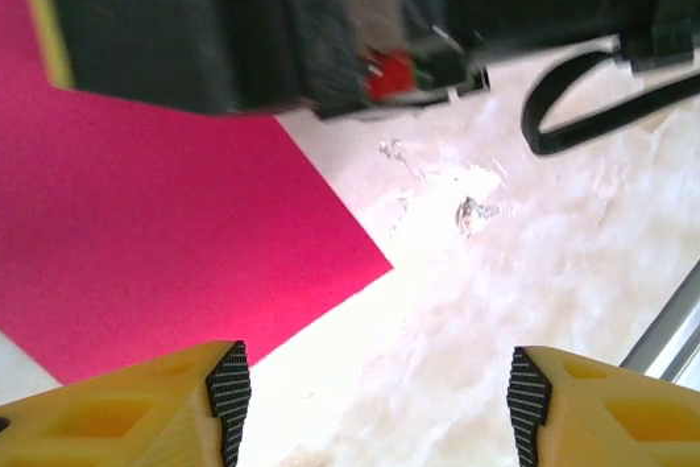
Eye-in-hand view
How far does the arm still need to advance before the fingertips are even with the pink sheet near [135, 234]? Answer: roughly 6.1 cm
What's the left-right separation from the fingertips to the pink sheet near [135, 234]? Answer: left: 7.3 cm
